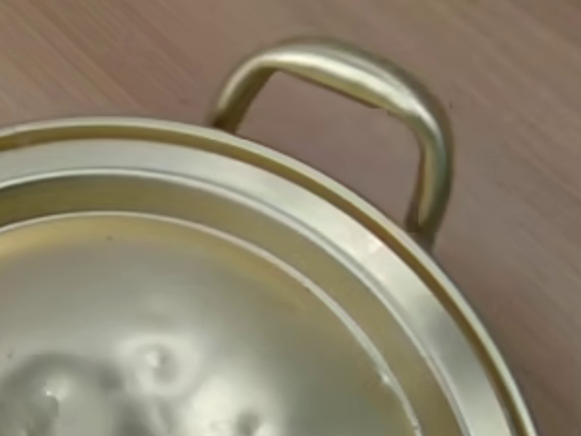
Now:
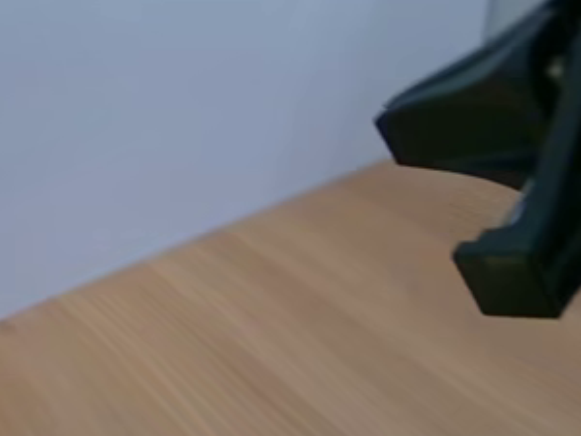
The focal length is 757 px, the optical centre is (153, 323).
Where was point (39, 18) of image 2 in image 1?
out of view
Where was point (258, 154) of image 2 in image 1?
out of view
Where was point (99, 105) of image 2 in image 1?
out of view
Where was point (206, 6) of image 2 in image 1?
out of view
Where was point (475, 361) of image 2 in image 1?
out of view
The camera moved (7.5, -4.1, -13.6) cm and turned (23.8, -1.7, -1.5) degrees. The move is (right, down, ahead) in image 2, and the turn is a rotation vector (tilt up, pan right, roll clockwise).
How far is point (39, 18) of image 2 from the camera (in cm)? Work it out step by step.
Same point in image 1: out of view, so can't triangulate
Estimated depth: about 47.5 cm
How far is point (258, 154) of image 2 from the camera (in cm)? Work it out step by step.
Same point in image 1: out of view, so can't triangulate
Estimated depth: about 61.5 cm
